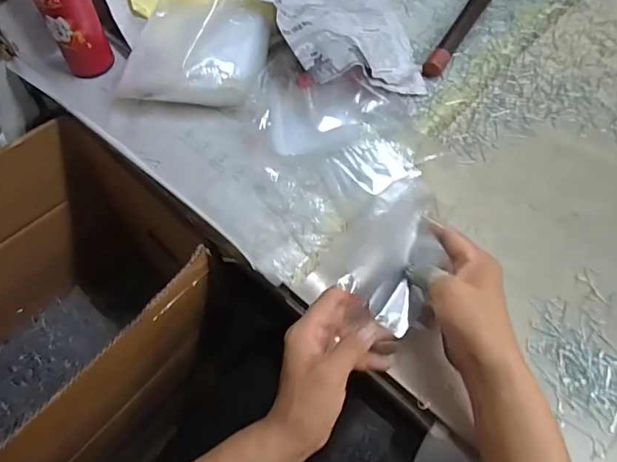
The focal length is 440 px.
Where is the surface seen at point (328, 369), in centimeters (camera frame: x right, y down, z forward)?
(1.2, 10.3, 33.9)

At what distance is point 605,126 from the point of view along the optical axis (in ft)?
1.893

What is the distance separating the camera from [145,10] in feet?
1.961

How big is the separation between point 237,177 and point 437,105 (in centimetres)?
28.2

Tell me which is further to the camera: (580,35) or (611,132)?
(580,35)

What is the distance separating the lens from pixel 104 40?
22.41 inches

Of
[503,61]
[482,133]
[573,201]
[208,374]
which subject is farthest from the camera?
[208,374]

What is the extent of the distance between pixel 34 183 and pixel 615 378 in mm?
726

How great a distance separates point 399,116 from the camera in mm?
569

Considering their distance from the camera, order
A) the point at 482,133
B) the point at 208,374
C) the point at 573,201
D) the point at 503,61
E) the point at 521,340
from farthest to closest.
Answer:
1. the point at 208,374
2. the point at 503,61
3. the point at 482,133
4. the point at 573,201
5. the point at 521,340

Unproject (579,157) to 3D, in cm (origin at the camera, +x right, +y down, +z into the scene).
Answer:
(30.7, -8.8, 54.3)

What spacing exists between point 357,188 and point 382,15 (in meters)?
0.277

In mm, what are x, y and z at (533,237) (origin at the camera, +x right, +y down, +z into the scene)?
(229, 4, 488)

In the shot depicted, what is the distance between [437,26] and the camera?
0.672 metres

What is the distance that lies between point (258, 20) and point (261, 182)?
0.244m

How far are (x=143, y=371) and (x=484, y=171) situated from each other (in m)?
0.466

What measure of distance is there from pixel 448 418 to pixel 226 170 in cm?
33.2

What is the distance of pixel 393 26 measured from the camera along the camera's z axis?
0.610 meters

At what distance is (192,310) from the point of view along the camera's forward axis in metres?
0.524

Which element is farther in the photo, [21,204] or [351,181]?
[21,204]

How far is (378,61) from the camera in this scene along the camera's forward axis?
57.3cm

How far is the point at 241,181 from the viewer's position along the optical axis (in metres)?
0.499

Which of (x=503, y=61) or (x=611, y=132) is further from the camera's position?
(x=503, y=61)
